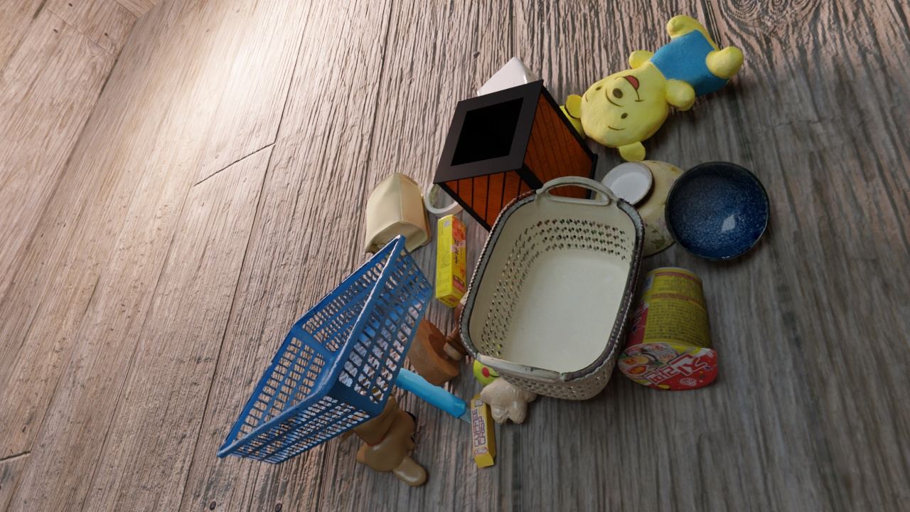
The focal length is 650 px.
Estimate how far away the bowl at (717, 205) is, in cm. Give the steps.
Opposite edges: (665, 211), (769, 211)
Real span ~ 12.2 cm
Span in pixels = 769 - 665 = 104 px
Distance = focal length * real span / span in pixels = 650 * 12.2 / 104 = 76.2 cm
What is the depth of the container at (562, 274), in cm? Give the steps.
Opposite edges: (591, 178), (525, 389)
Real span ~ 26.0 cm
Span in pixels = sqrt((591 - 525)**2 + (389 - 178)**2) = 221 px
Distance = focal length * real span / span in pixels = 650 * 26.0 / 221 = 76.5 cm
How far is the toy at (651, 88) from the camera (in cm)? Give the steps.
Opposite edges: (580, 135), (702, 26)
Real span ~ 22.7 cm
Span in pixels = sqrt((702 - 580)**2 + (135 - 26)**2) = 164 px
Distance = focal length * real span / span in pixels = 650 * 22.7 / 164 = 90.0 cm
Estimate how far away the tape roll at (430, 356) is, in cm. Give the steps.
Opposite edges: (421, 320), (458, 375)
Real span ~ 9.1 cm
Span in pixels = sqrt((458 - 421)**2 + (375 - 320)**2) = 66 px
Distance = focal length * real span / span in pixels = 650 * 9.1 / 66 = 89.6 cm
